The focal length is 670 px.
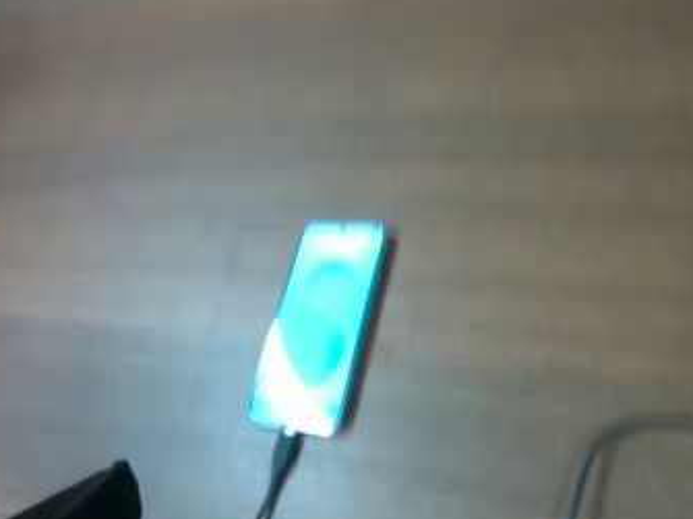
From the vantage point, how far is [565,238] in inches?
16.67

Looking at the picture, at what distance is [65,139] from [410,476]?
0.494 metres

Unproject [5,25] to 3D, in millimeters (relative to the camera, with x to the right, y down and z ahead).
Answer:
(-393, -274, 861)

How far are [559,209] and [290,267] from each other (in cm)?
19.8

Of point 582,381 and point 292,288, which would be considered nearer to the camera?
point 582,381

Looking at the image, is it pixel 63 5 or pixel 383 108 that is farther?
pixel 63 5

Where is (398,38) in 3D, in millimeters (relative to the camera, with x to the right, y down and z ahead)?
(46, -192, 581)

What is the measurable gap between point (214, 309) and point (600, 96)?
0.323 metres

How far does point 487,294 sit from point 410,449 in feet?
0.356

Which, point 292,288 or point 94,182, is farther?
point 94,182

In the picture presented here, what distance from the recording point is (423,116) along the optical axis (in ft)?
1.727

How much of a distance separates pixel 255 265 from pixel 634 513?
31.5 cm

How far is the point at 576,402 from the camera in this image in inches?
14.59

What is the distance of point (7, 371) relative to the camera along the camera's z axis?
56.9 centimetres

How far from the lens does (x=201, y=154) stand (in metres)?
0.607

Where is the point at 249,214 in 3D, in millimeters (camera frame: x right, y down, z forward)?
(-73, -36, 549)

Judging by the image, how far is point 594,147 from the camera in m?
0.448

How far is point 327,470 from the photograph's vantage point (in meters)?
0.416

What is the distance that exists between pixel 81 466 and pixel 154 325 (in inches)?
4.18

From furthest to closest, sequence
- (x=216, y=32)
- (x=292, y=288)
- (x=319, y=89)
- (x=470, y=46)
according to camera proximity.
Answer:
(x=216, y=32) > (x=319, y=89) > (x=470, y=46) > (x=292, y=288)

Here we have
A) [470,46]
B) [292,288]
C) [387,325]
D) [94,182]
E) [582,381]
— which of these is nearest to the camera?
[582,381]

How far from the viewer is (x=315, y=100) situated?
1.920ft

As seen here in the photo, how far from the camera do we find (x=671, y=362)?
35.8 cm
